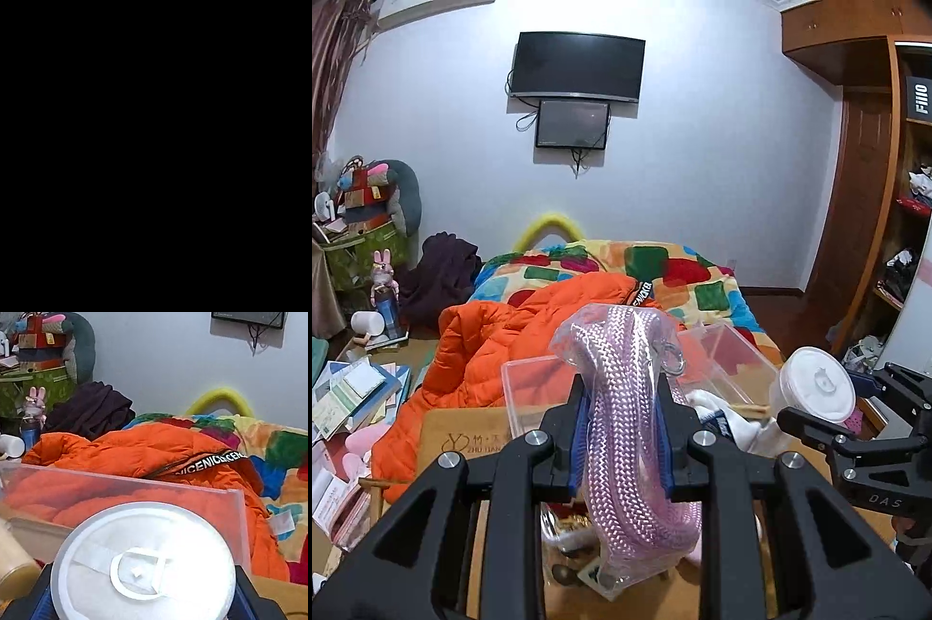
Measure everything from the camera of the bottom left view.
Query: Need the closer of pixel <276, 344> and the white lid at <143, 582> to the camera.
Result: The white lid at <143, 582>.
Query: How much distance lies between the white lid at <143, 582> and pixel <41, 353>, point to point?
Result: ~1886 mm.
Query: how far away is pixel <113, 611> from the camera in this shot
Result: ~86 mm.
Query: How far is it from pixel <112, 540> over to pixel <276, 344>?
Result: ~1707 mm.
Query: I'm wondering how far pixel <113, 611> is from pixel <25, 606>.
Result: ~28 mm.
